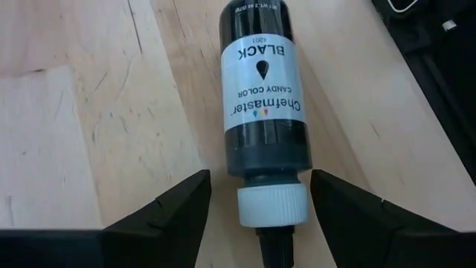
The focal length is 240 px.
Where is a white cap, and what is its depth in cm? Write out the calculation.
Position in the image: (273, 205)
Endpoints: (238, 208), (308, 203)
Apparent size = √((308 − 238)² + (208 − 203)²) = 70 px
Physical size ≈ 2.6 cm
Depth = focal length × physical size ÷ apparent size = 240 × 2.6 ÷ 70 = 8.9 cm
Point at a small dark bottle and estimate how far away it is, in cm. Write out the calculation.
Position in the image: (268, 155)
Endpoints: (225, 137), (306, 129)
Apparent size = √((306 − 225)² + (137 − 129)²) = 81 px
Physical size ≈ 3.1 cm
Depth = focal length × physical size ÷ apparent size = 240 × 3.1 ÷ 81 = 9.2 cm
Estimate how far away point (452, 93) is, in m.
0.15
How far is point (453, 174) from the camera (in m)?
0.14
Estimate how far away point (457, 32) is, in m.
0.14
